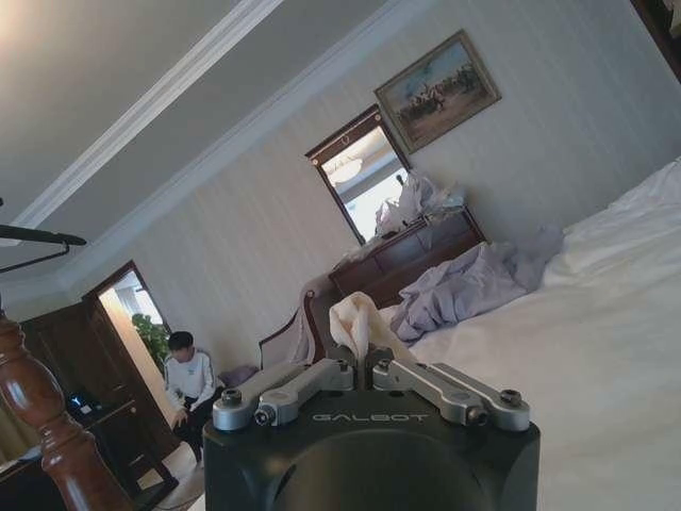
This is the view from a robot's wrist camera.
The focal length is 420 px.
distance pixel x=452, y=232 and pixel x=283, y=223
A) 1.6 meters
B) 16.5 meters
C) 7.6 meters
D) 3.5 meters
A
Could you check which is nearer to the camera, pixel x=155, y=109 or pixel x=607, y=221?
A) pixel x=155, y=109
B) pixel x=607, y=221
B
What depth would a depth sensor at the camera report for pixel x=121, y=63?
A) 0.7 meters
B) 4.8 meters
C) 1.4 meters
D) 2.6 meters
D
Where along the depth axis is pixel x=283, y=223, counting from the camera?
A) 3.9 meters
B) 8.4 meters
A
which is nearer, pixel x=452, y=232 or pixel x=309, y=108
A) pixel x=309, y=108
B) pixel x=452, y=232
B
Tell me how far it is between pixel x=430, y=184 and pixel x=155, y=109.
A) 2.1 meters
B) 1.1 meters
A
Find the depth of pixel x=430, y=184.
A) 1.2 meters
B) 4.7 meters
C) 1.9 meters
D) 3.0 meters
D
